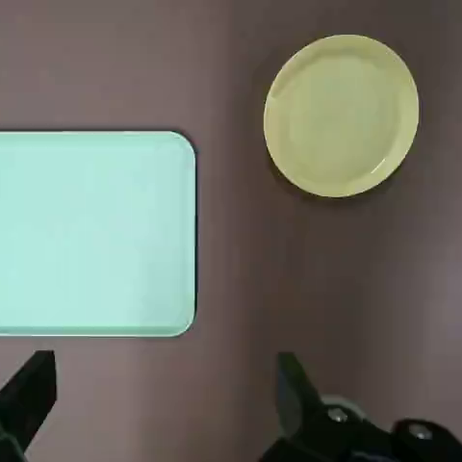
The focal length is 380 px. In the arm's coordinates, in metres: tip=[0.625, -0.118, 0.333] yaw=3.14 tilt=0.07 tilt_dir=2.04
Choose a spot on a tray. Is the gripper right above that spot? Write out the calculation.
Tray: at (35, 233)
Where the gripper would land: (177, 227)
Error right in the image ≈ -0.185 m
Error up in the image ≈ -0.005 m
Image right, in the arm's axes = (cos(yaw), sin(yaw)) = (cos(3.14), sin(3.14)) = (-1.000, 0.002)
Image up, in the arm's axes = (-sin(yaw), cos(yaw)) = (-0.002, -1.000)
Move = error right × image right + error up × image up = -0.185 × (-1.000, 0.002) + (-0.005) × (-0.002, -1.000) = (0.185, 0.005) m
Target = tip + move = (0.625, -0.118) + (0.185, 0.005) = (0.810, -0.113) m
Distance to move = √(0.185² + 0.005²) = 0.185 m
Lined up (within 0.02 m)? 0.185 ≥ 0.02, so no
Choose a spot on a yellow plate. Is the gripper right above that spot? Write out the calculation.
Yellow plate: at (341, 122)
Where the gripper would land: (177, 227)
Error right in the image ≈ 0.203 m
Error up in the image ≈ 0.130 m
Image right, in the arm's axes = (cos(yaw), sin(yaw)) = (cos(3.14), sin(3.14)) = (-1.000, 0.002)
Image up, in the arm's axes = (-sin(yaw), cos(yaw)) = (-0.002, -1.000)
Move = error right × image right + error up × image up = 0.203 × (-1.000, 0.002) + 0.130 × (-0.002, -1.000) = (-0.203, -0.130) m
Target = tip + move = (0.625, -0.118) + (-0.203, -0.130) = (0.422, -0.248) m
Distance to move = √((-0.203)² + (-0.130)²) = 0.241 m
Lined up (within 0.02 m)? 0.241 ≥ 0.02, so no
